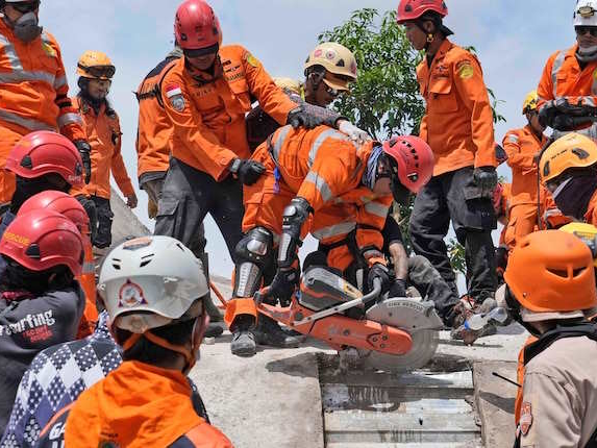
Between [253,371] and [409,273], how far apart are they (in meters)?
1.35

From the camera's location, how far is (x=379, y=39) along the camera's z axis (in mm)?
11689

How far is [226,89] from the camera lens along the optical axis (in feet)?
24.5

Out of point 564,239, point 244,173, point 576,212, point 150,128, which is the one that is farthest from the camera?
point 150,128

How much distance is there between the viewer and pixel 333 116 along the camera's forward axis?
6.90m

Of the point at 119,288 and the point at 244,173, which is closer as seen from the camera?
the point at 119,288

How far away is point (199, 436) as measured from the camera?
8.20 feet

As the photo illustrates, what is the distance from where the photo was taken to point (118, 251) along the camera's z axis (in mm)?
2955

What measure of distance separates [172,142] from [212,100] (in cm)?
46

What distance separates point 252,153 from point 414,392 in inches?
86.0

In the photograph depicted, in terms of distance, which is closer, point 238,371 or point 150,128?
point 238,371

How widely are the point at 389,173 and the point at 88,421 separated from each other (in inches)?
169

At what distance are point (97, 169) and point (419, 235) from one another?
3.64 metres

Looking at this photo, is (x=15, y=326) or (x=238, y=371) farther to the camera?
(x=238, y=371)

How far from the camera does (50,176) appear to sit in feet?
18.1

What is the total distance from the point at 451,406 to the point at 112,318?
409cm

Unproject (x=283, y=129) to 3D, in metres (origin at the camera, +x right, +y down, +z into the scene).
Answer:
(-0.10, -0.63, 7.04)

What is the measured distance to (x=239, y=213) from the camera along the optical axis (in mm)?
7595

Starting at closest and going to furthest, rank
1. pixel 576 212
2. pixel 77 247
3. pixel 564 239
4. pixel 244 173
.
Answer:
pixel 564 239, pixel 77 247, pixel 576 212, pixel 244 173

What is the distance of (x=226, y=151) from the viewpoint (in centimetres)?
727

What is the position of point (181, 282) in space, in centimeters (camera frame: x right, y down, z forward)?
(-31, 16, 281)

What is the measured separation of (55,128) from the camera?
315 inches

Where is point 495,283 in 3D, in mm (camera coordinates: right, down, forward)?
(1493, 455, 7945)
